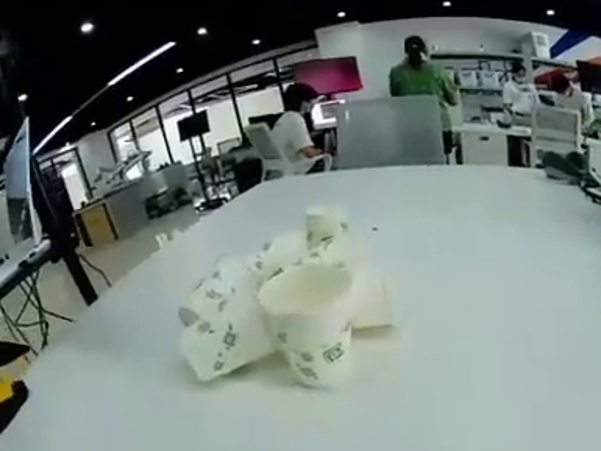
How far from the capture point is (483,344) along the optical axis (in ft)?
0.800

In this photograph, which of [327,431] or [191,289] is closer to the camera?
[327,431]

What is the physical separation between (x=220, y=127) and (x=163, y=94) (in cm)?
130.6

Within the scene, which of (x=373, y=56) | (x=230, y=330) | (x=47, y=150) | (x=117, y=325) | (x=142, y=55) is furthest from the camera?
(x=47, y=150)

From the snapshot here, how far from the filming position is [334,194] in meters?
0.841

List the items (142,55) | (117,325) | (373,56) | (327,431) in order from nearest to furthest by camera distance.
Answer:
(327,431), (117,325), (142,55), (373,56)

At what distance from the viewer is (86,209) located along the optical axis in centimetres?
409.3

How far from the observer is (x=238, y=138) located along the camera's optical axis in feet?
15.991

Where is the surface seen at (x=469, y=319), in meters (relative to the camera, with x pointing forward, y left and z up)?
(0.281, -0.166, -0.084)

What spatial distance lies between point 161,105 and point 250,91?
5.205 ft

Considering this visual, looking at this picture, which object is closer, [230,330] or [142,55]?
[230,330]

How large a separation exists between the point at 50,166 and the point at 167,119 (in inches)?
91.46

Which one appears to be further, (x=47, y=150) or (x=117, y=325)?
(x=47, y=150)

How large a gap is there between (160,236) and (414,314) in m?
3.906

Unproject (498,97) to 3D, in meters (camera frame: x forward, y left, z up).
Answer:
(3.690, -2.634, 1.958)

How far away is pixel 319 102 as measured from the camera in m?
2.749

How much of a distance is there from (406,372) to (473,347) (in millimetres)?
69

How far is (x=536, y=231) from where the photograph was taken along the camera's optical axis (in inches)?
17.38

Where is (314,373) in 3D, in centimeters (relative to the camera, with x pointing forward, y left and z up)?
(23.9, -1.1, -11.7)

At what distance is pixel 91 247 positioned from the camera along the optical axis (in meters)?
4.329

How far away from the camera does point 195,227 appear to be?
83.5 cm

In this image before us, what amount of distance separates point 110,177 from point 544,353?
5.217 metres

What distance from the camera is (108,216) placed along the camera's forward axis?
157.70 inches
